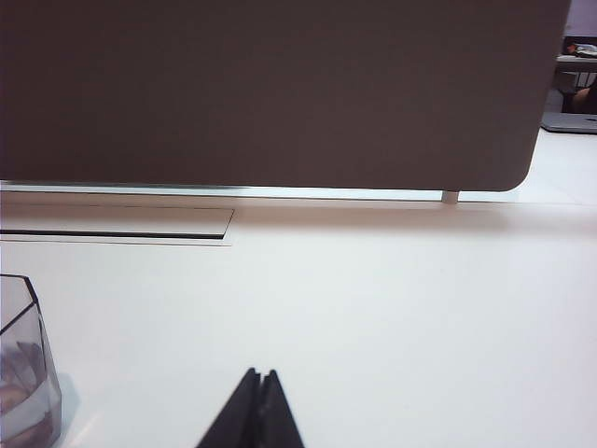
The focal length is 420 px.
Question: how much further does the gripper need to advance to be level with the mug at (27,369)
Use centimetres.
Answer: The axial distance from the jaws to the mug at (27,369) is 9.1 centimetres.

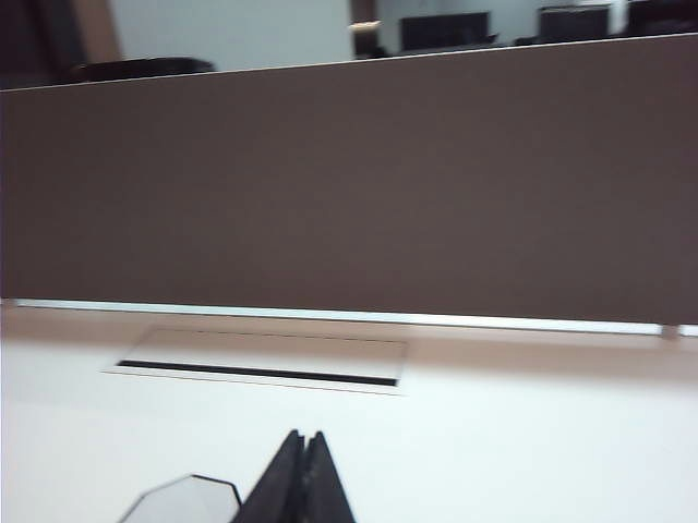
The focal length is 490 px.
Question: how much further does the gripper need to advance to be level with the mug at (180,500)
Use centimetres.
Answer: The axial distance from the jaws to the mug at (180,500) is 13.3 centimetres.

